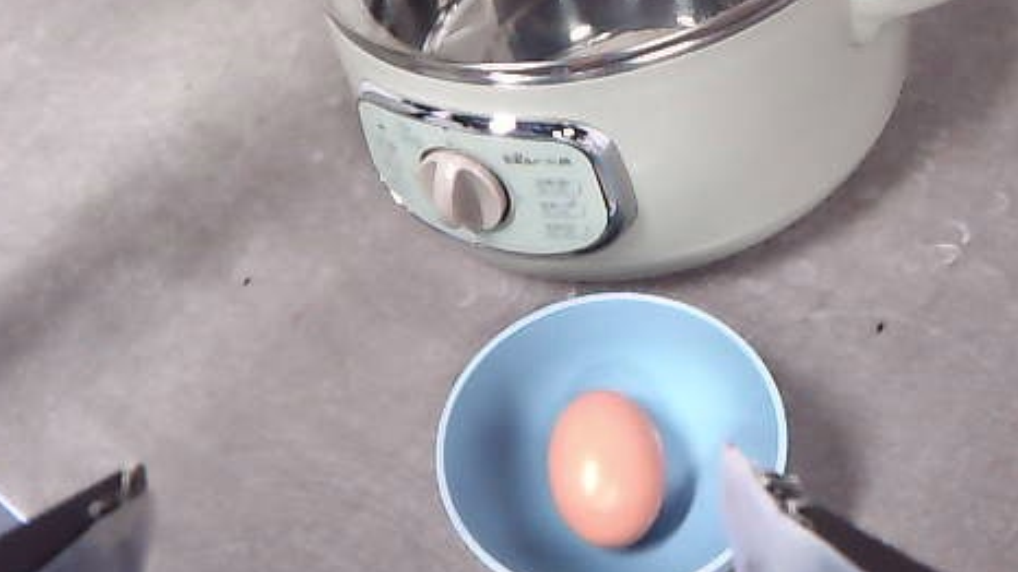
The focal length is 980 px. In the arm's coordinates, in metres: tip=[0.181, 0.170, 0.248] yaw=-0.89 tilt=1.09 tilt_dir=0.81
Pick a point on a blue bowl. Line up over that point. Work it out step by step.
Blue bowl: at (654, 348)
Where the gripper would land: below the image
Offset right in the image ≈ 0.037 m
Offset up in the image ≈ 0.166 m
Image right, in the arm's axes = (cos(yaw), sin(yaw)) = (cos(-0.89), sin(-0.89)) = (0.629, -0.777)
Image up, in the arm's axes = (-sin(yaw), cos(yaw)) = (0.777, 0.629)
Move = offset right · image right + offset up · image up = 0.037 · (0.629, -0.777) + 0.166 · (0.777, 0.629) = (0.152, 0.076) m
New position = tip + move = (0.181, 0.170) + (0.152, 0.076) = (0.333, 0.246) m
Distance to move = √(0.152² + 0.076²) = 0.170 m
Lined up already (within 0.02 m)? 0.170 ≥ 0.02, so no
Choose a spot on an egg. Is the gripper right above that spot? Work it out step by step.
Egg: at (606, 439)
Where the gripper would land: below the image
Offset right in the image ≈ 0.014 m
Offset up in the image ≈ 0.127 m
Image right, in the arm's axes = (cos(yaw), sin(yaw)) = (cos(-0.89), sin(-0.89)) = (0.629, -0.777)
Image up, in the arm's axes = (-sin(yaw), cos(yaw)) = (0.777, 0.629)
Move = offset right · image right + offset up · image up = 0.014 · (0.629, -0.777) + 0.127 · (0.777, 0.629) = (0.107, 0.069) m
New position = tip + move = (0.181, 0.170) + (0.107, 0.069) = (0.288, 0.239) m
Distance to move = √(0.107² + 0.069²) = 0.127 m
Lined up (within 0.02 m)? 0.127 ≥ 0.02, so no
